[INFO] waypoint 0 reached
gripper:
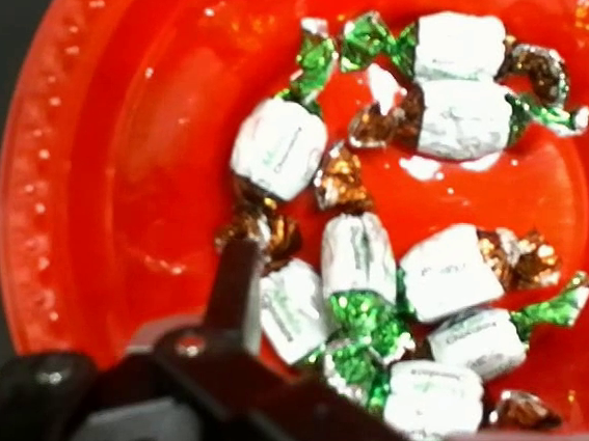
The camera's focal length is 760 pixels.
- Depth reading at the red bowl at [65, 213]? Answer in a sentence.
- The red bowl at [65, 213] sits about 155 mm away.
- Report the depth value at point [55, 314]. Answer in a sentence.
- The camera is 152 mm from point [55, 314].
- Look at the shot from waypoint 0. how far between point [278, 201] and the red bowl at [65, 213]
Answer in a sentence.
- They're about 54 mm apart.
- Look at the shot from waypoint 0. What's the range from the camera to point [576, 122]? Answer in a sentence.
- It's about 189 mm away.
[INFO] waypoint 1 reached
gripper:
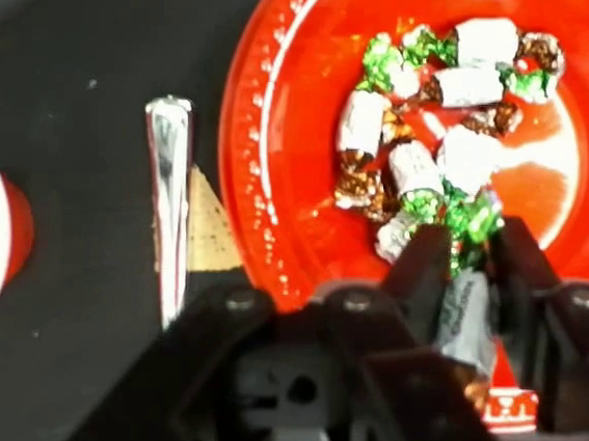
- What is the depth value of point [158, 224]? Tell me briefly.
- Looks like 280 mm.
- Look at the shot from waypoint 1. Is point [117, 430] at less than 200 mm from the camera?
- yes
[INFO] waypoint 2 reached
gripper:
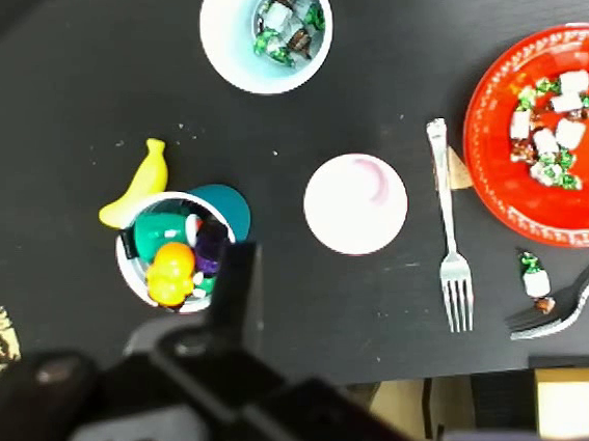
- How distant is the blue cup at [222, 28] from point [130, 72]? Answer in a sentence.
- They're about 147 mm apart.
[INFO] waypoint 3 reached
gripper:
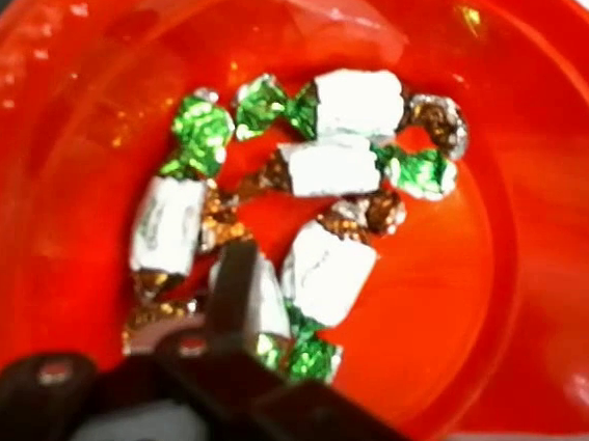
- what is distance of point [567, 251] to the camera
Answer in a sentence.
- It's about 198 mm away.
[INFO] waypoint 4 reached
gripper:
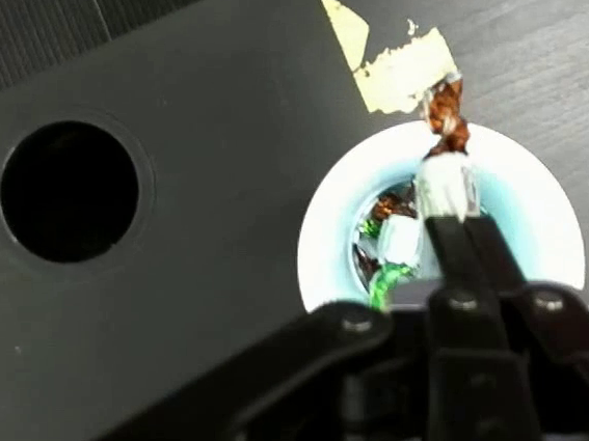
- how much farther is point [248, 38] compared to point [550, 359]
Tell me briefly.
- 272 mm behind.
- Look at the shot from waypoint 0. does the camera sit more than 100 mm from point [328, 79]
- yes
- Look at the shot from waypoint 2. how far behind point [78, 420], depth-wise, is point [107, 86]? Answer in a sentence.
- Point [107, 86] sits 598 mm further back.
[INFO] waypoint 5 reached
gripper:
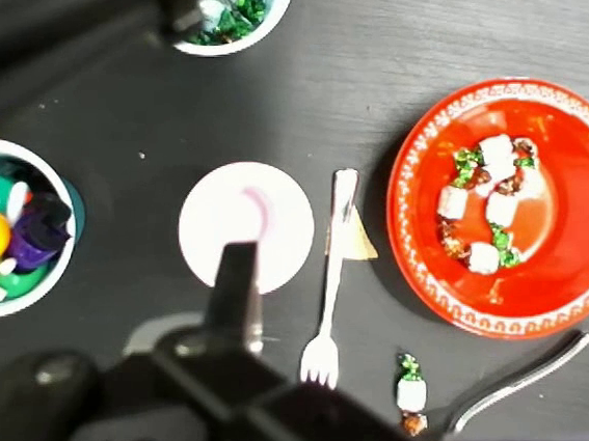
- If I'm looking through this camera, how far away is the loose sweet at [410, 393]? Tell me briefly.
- Roughly 562 mm from the viewpoint.
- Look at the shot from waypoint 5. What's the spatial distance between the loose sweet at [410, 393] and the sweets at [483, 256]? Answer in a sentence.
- It comes to 114 mm.
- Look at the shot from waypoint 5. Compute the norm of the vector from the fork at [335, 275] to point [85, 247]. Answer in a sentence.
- They're about 177 mm apart.
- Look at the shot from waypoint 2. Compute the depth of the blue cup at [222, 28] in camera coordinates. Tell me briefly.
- Close to 582 mm.
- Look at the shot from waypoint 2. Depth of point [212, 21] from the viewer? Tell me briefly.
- Estimated at 564 mm.
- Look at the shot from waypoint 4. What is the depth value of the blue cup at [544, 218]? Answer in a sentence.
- It's about 270 mm away.
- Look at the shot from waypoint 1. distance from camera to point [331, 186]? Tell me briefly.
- 272 mm.
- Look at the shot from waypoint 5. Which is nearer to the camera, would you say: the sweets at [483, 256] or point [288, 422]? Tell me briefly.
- point [288, 422]
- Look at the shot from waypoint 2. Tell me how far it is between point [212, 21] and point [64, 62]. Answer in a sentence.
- That's roughly 204 mm.
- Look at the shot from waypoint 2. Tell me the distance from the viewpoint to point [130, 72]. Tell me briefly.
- Estimated at 694 mm.
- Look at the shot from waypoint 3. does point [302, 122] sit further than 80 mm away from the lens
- yes
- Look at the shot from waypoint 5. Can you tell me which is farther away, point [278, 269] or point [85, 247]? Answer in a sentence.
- Point [85, 247] is more distant.
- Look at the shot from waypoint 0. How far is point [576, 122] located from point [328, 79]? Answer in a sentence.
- I get 63 mm.
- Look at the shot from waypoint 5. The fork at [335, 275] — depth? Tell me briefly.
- Maybe 553 mm.
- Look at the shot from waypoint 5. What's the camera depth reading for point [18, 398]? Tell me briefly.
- Estimated at 104 mm.
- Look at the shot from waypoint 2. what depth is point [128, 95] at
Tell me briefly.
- Estimated at 700 mm.
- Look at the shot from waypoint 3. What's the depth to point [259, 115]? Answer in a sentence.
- The camera is 182 mm from point [259, 115].
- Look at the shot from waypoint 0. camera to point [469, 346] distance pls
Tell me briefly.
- Maybe 185 mm.
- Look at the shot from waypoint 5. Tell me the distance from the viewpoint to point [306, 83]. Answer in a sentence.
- It's roughly 545 mm from the lens.
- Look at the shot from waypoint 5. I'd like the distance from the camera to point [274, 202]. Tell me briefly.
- Roughly 495 mm.
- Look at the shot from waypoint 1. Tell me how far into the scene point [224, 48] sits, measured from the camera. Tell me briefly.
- About 282 mm from the camera.
